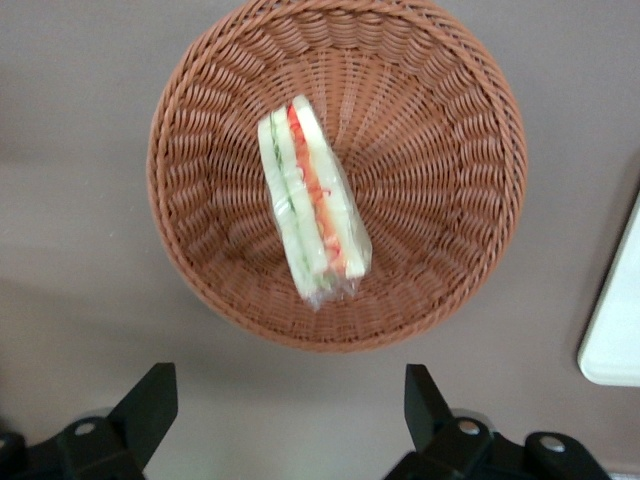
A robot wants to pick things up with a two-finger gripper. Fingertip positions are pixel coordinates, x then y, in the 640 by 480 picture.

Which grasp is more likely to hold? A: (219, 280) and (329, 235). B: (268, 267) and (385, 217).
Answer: B

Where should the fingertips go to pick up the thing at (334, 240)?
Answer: [[262, 251], [377, 202]]

